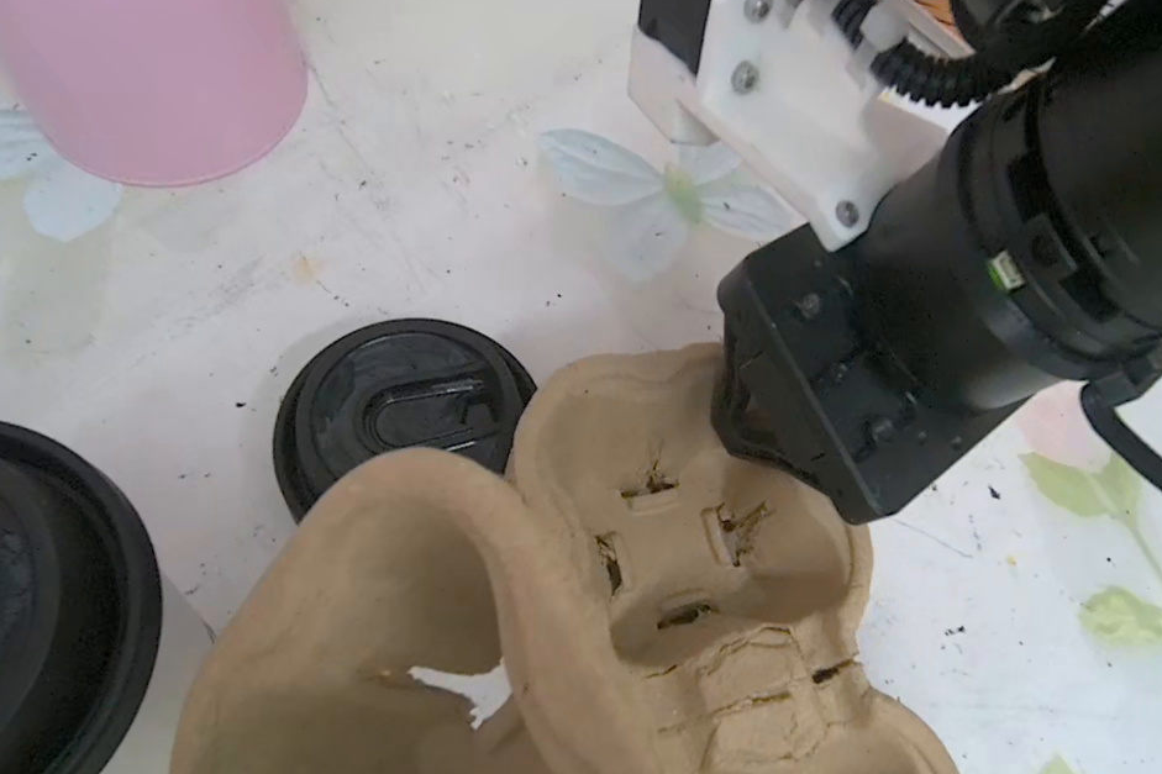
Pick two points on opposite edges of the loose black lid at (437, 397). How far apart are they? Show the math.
Physical size ≈ 8.5 cm
Endpoints: (273, 437), (529, 375)
Size in pixels = √((529 - 273)² + (437 - 375)²) = 263 px
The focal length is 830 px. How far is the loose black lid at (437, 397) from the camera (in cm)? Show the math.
Distance = focal length · physical size / size in pixels = 830 · 8.5 / 263 = 26.8 cm
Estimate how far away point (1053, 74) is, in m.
0.15
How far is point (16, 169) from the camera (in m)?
0.33
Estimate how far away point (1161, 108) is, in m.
0.13
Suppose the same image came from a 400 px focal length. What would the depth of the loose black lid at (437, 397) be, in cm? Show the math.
Distance = focal length · physical size / size in pixels = 400 · 8.5 / 263 = 12.9 cm
